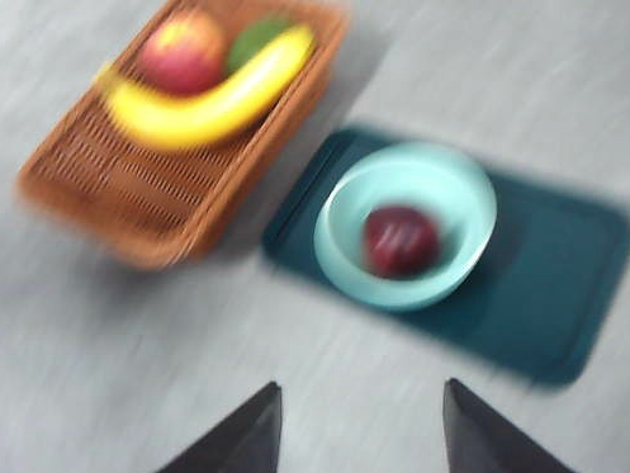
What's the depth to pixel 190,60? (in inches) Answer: 20.8 in or so.
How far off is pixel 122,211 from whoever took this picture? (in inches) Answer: Its depth is about 21.1 in.
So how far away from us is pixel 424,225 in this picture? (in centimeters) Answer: Depth: 38.9 cm.
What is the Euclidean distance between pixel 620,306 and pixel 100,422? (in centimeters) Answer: roughly 39.0 cm
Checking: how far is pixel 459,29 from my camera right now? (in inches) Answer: That's 21.9 in.
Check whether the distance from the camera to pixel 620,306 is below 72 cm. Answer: yes
